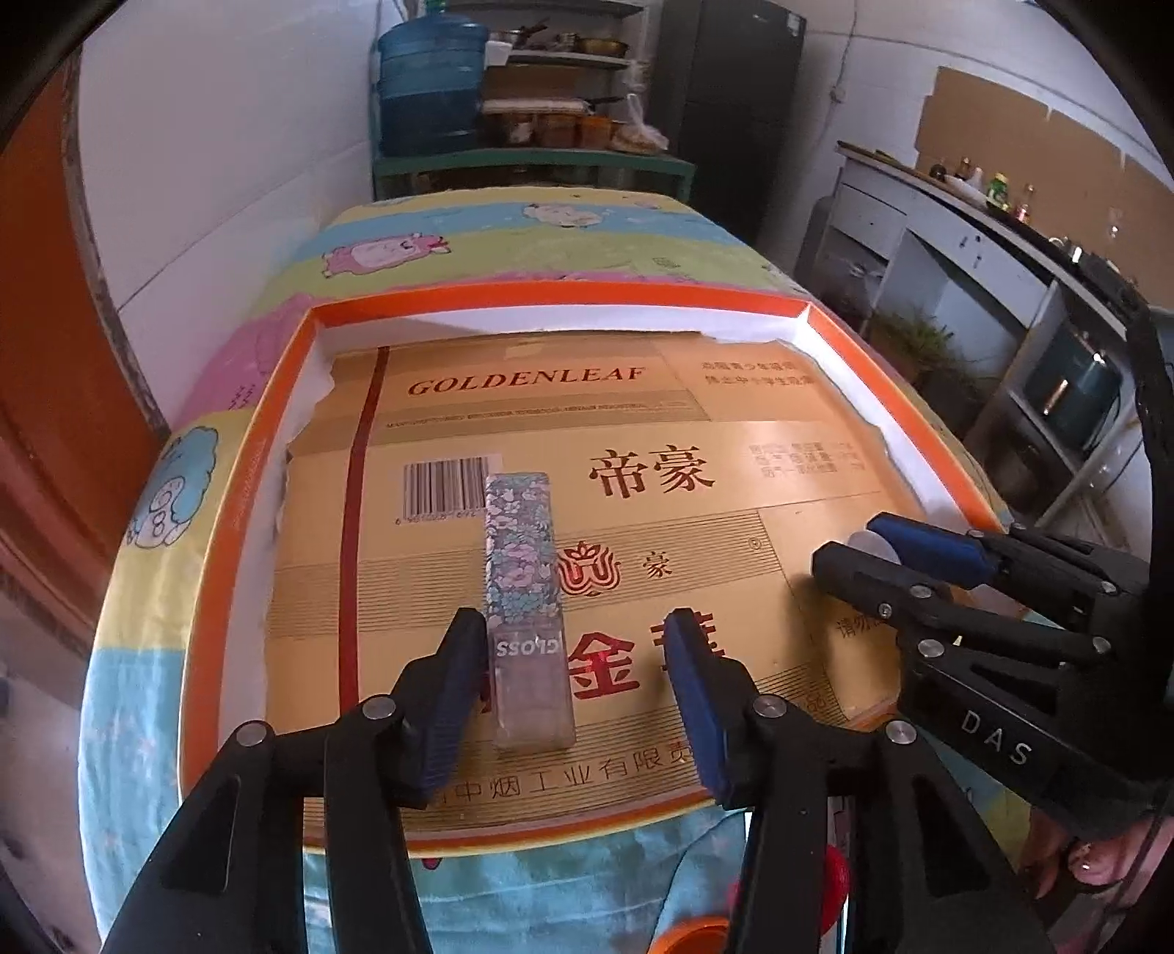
**Question:** So how far away from us is the long floral lip-gloss box at (527, 603) in this picture?
A. 0.113 meters
B. 0.164 meters
**Answer:** A. 0.113 meters

**Question:** Is the long floral lip-gloss box at (527, 603) more than 0.03 meters in width?
A. Yes
B. No
**Answer:** B. No

**Question:** What's the straight distance from the long floral lip-gloss box at (527, 603) over to the orange-rimmed tray at (241, 470)?
A. 0.106 meters
B. 0.223 meters
C. 0.024 meters
D. 0.051 meters
**Answer:** A. 0.106 meters

